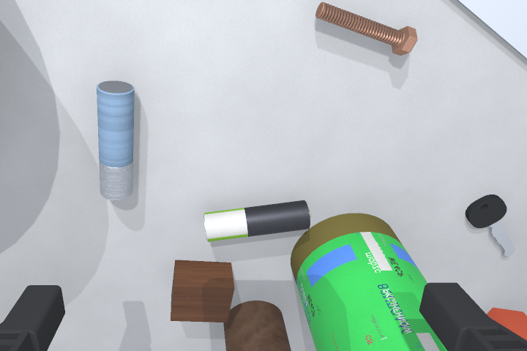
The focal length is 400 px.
How far left or right should I steer the arm to line up with the key?
a. left 0.138 meters b. right 0.138 meters
b. right 0.138 meters
Give the lateral move that would center the gripper on the battery at pixel column 116, row 138.
a. right 0.047 meters b. left 0.047 meters
b. left 0.047 meters
closest to fingertips? the point at column 116, row 308 / the battery at pixel column 257, row 221
a. the battery at pixel column 257, row 221 b. the point at column 116, row 308
a. the battery at pixel column 257, row 221
What's the lateral misalignment of the bolt relative to the jaws?
a. left 0.050 meters b. right 0.050 meters
b. right 0.050 meters
As the gripper's camera sees it, which way, up or down, to aim at the battery at pixel column 116, row 138?
a. down b. up
b. up
How far should I advance the hand so its fingertips are level with the bolt?
a. 0.061 meters b. 0.021 meters c. 0.036 meters
a. 0.061 meters
Sideways move to line up with the block at pixel column 201, row 291, please.
Left 0.015 meters
